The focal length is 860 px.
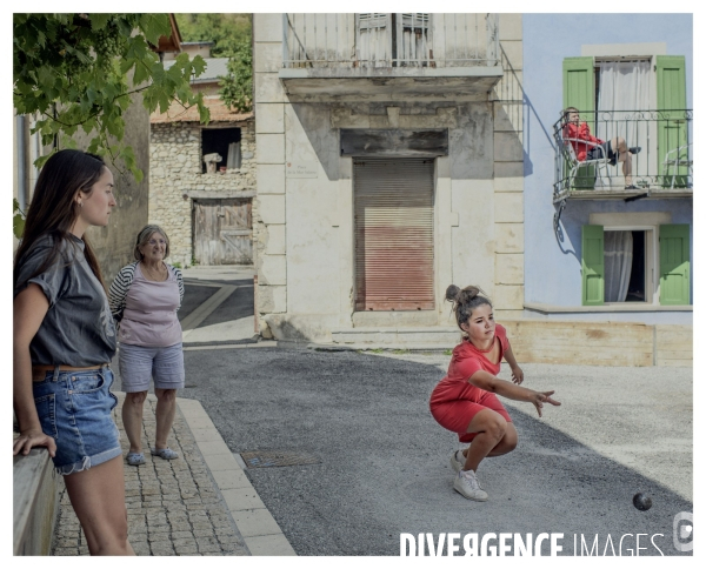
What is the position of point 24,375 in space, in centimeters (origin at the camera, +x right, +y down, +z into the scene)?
(-101, 28, 262)

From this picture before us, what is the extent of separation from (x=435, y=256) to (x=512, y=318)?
1607mm

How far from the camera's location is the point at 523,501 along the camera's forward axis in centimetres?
515

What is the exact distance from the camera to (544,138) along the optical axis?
1386cm

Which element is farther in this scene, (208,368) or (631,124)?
(631,124)

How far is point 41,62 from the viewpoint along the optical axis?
4.26m

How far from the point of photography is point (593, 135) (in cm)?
1382

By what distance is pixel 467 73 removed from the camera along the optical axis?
13000 millimetres

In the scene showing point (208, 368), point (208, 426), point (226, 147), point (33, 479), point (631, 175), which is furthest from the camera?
point (226, 147)

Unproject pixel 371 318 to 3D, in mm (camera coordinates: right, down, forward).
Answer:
(304, 559, 14266)

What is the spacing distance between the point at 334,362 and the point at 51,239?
9021 mm

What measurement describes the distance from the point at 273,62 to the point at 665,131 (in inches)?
254

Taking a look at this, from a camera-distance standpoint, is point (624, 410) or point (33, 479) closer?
point (33, 479)

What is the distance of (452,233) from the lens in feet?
46.0

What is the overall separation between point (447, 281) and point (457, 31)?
4118mm

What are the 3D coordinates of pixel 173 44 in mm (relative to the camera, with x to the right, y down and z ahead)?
(-4190, -5619, 19969)

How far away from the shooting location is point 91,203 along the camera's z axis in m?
2.93

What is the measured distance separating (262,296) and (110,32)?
384 inches

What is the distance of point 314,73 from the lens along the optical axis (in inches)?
511

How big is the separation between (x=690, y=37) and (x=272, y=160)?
23.3 ft

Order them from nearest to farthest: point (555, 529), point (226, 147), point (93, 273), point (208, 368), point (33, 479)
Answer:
point (33, 479) < point (93, 273) < point (555, 529) < point (208, 368) < point (226, 147)

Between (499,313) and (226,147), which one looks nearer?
(499,313)

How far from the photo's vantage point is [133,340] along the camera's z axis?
18.6ft
